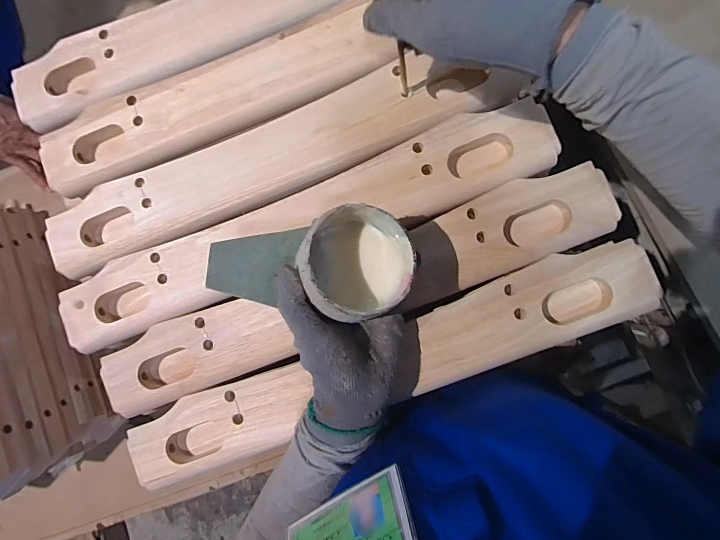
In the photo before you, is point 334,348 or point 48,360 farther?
point 48,360

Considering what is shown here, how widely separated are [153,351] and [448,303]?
283 mm

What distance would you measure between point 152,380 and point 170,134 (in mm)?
244

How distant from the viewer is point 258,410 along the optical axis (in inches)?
13.83

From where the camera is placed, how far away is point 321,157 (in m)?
0.359

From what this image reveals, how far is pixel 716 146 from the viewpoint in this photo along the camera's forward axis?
0.202 meters

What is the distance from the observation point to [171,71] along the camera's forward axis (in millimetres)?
384

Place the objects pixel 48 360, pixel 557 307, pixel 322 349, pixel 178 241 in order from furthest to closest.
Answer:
pixel 48 360 → pixel 178 241 → pixel 557 307 → pixel 322 349

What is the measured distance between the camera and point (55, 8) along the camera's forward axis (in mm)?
630

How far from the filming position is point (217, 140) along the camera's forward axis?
0.376 m

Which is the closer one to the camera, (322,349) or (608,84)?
(608,84)

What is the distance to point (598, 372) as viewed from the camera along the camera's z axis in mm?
1070

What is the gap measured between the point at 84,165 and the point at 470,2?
1.280ft

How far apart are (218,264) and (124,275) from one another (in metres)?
0.153

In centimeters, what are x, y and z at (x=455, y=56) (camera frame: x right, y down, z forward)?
(5.8, -12.9, 23.1)

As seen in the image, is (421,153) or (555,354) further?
(555,354)

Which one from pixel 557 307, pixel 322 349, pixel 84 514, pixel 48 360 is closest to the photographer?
pixel 322 349

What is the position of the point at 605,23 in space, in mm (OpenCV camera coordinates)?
(131, -131, 203)

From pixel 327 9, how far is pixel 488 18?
8.45 inches

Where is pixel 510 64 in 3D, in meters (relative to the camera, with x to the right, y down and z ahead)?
(0.088, -0.120, 0.222)

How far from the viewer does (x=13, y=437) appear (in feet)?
1.199

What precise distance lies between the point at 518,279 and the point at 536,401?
10.2 centimetres

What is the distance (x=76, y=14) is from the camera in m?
0.621
